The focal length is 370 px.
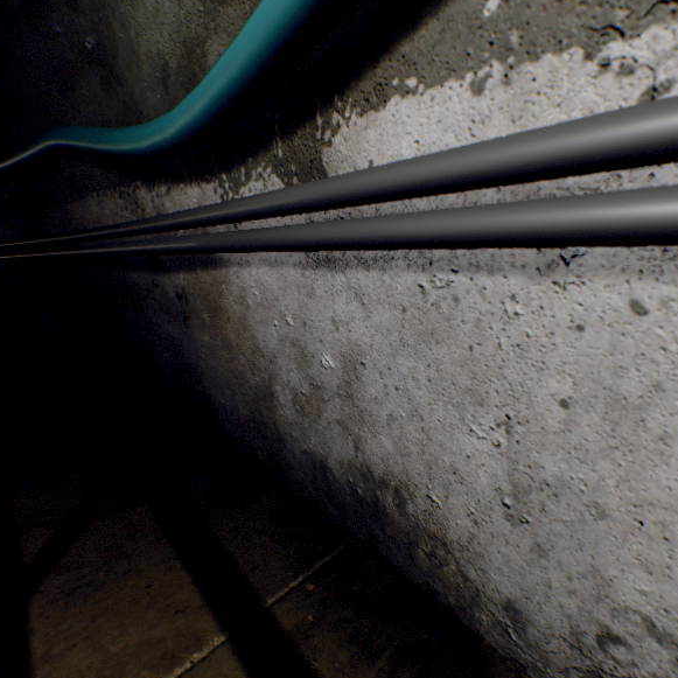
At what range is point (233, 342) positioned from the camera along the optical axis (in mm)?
1628

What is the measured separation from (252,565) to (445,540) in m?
0.68

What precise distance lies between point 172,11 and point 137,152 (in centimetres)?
46

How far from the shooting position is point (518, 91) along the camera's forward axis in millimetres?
596

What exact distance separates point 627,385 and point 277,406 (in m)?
1.18

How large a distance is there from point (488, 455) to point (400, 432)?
0.26m

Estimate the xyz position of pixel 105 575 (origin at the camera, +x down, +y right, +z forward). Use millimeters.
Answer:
(813, -798, 1258)

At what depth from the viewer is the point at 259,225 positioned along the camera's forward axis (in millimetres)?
1250

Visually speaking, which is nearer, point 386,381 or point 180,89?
point 386,381

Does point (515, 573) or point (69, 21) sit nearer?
point (515, 573)

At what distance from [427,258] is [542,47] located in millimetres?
371

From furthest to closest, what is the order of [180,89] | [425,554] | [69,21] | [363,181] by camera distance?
1. [69,21]
2. [180,89]
3. [425,554]
4. [363,181]

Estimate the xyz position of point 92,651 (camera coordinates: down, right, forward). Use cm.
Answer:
(87, -69, 102)

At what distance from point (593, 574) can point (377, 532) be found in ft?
2.19

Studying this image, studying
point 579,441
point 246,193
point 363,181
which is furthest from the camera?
point 246,193

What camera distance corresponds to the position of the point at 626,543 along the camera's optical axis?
64 centimetres

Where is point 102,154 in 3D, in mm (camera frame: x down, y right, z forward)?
(-820, -1057, 1701)

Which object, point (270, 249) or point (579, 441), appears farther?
point (270, 249)

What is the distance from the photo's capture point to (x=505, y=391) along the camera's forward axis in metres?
0.75

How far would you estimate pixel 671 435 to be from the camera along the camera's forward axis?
556 millimetres

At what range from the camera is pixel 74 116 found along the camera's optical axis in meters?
1.99

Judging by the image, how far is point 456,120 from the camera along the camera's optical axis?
68 cm

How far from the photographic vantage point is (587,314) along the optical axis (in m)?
0.60
